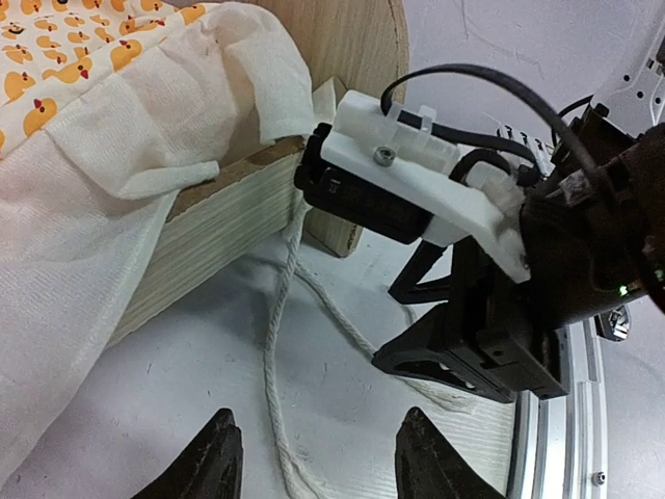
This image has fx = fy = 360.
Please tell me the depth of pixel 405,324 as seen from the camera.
About 25.9 centimeters.

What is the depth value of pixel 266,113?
About 14.9 centimeters.

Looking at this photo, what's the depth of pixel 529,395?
About 22.0 centimeters.

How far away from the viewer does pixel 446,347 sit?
About 12.3 centimeters.

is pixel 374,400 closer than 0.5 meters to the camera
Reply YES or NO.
YES.

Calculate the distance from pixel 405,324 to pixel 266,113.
About 18.3 centimeters.

